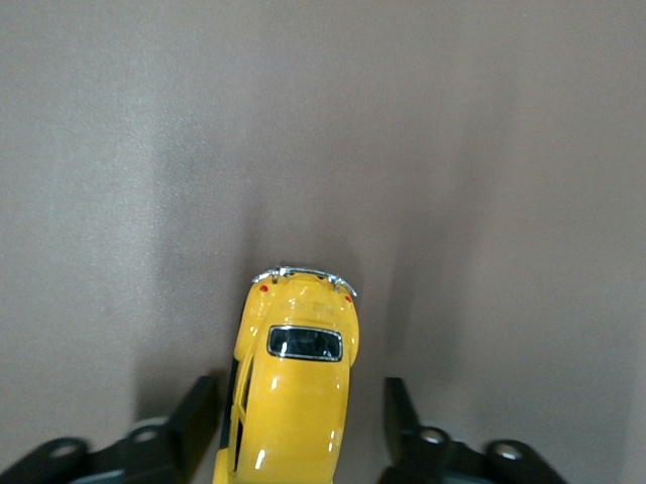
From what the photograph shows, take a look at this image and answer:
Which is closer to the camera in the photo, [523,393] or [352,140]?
[352,140]

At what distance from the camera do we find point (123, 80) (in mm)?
143

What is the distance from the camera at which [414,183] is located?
16.7 centimetres

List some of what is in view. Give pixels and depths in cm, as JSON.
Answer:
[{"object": "car", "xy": [293, 388], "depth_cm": 12.5}]

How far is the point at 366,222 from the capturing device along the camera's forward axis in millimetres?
164

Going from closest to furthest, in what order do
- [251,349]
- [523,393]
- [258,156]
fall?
1. [251,349]
2. [258,156]
3. [523,393]

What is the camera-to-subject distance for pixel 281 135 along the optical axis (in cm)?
15.5

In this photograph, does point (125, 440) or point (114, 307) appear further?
point (114, 307)

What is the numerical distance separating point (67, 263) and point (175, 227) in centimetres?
4.1

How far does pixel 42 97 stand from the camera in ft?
0.453

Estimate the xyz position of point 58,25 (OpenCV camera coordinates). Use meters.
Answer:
(-0.095, -0.078, 0.138)

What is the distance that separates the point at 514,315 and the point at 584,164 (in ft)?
0.258

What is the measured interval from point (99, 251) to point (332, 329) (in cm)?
9.1

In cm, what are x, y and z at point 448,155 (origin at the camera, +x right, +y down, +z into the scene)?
(5.3, -3.9, 16.9)

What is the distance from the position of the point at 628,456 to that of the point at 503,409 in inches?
3.09

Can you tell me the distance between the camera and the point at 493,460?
0.328 ft

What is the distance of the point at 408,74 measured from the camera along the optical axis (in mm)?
163

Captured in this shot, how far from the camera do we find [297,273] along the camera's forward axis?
150 millimetres
